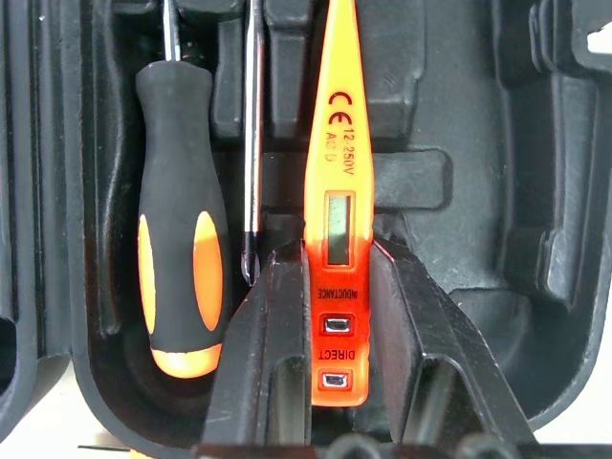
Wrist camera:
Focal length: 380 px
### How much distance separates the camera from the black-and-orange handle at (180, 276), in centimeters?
Depth: 9.6 cm.

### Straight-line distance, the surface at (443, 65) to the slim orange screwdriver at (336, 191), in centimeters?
The distance is about 6.2 cm.

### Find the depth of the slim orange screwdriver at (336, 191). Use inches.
That's 3.6 in.

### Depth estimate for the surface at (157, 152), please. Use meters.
Depth: 0.097 m.

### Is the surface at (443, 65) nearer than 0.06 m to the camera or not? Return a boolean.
false

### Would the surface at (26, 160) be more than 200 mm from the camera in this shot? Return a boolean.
false

